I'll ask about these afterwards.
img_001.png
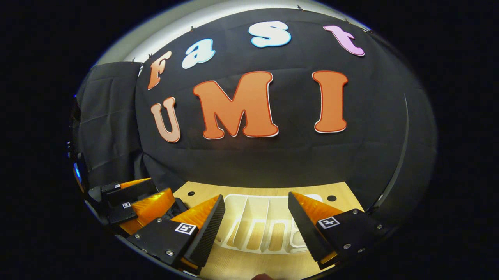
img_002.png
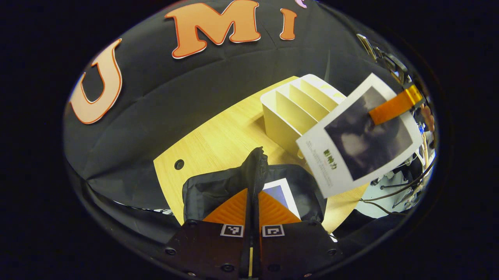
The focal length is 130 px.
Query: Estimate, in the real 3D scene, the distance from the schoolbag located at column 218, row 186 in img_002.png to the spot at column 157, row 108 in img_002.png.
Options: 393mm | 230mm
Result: 393mm
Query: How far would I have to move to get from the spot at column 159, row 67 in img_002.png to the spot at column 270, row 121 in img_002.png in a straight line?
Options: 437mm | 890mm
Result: 437mm
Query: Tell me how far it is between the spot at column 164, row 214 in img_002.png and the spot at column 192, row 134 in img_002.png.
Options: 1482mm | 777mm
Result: 777mm
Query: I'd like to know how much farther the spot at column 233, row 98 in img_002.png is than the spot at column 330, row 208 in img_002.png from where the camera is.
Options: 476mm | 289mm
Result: 289mm
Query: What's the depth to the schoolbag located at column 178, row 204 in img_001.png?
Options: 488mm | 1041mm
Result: 488mm
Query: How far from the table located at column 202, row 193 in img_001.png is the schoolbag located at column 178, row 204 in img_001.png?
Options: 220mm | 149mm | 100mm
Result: 220mm
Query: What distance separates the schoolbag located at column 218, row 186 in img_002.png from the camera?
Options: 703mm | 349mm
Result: 349mm
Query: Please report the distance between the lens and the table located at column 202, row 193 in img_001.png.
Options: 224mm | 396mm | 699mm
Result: 699mm
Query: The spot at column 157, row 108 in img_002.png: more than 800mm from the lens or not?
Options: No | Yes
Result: No
